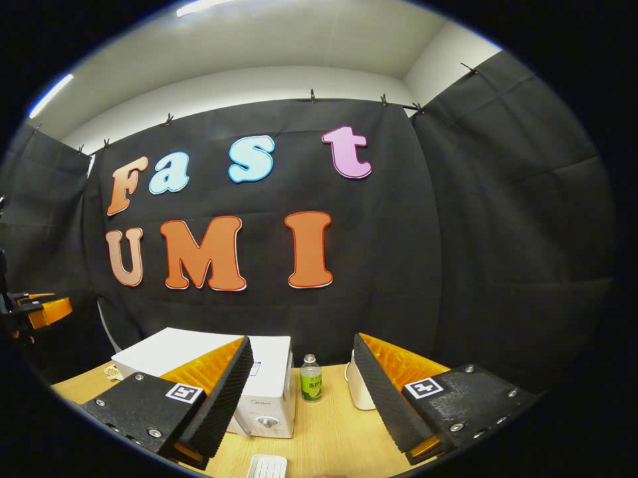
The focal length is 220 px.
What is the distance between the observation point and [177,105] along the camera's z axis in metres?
0.76

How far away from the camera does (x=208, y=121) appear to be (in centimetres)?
74.4

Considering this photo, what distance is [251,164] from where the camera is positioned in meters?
0.74

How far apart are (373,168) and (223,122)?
69.7 cm

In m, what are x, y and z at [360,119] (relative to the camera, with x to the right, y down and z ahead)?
(0.205, -0.626, 0.824)

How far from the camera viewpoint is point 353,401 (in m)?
0.39

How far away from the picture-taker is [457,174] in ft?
2.29

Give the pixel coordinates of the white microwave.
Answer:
(270,392)

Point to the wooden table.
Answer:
(330,431)

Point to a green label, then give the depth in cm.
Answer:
[310, 384], 41.7 cm

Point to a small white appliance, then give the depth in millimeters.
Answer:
[360,392], 370 millimeters

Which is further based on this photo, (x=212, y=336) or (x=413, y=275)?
(x=413, y=275)

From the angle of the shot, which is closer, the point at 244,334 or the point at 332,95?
the point at 244,334

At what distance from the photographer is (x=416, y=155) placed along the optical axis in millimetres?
827

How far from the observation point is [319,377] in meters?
0.43

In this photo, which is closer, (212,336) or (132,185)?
(212,336)

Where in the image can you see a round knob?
(268, 421)

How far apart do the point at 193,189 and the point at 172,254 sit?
302 millimetres

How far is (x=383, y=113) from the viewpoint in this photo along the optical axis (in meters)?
0.85

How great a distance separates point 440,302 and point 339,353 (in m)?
0.48

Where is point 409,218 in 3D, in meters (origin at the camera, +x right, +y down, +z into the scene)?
(0.360, -0.094, 0.784)

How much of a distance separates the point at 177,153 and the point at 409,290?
1.18 meters
